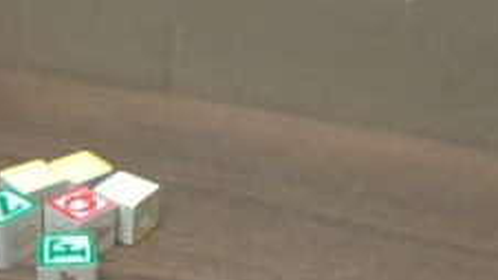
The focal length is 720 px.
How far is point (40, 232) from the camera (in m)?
0.413
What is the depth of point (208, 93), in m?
0.653
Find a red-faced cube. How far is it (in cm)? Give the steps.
Pixel: (80, 210)
Opposite edges: (47, 202), (115, 228)
Span in the image = sqrt((115 - 47)**2 + (228 - 202)**2) = 73 px
Physical span ~ 4.2 cm
Distance = focal length * physical span / span in the image = 720 * 4.2 / 73 = 41.4 cm
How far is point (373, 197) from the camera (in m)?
0.523
